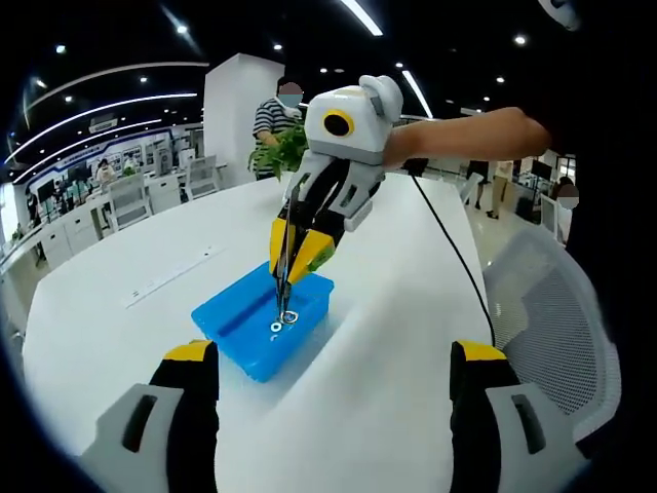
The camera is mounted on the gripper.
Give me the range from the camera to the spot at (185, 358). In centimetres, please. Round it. Roughly 7 centimetres from the viewpoint.
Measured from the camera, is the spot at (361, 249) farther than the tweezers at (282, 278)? Yes.
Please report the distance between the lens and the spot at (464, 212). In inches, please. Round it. The depth is 33 inches.
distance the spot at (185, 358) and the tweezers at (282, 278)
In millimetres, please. Roughly 109 millimetres.
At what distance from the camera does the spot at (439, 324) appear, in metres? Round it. The depth is 0.29 metres.
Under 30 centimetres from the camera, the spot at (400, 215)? No.
